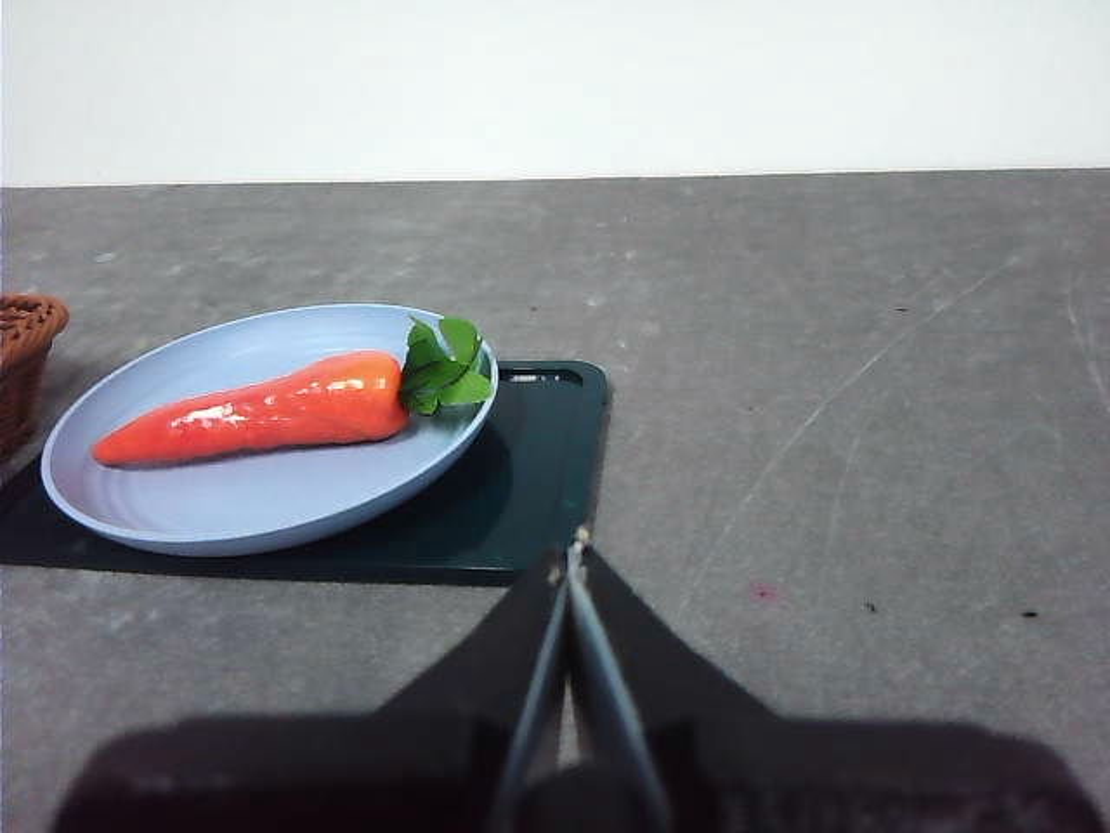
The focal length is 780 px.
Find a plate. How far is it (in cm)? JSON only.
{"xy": [245, 504], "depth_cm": 33.6}
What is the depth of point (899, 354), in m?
0.429
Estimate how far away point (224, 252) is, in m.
0.623
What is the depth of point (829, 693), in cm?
25.1
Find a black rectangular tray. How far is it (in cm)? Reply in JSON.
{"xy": [514, 498], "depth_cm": 33.5}
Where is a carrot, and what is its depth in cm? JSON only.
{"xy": [349, 398], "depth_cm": 34.6}
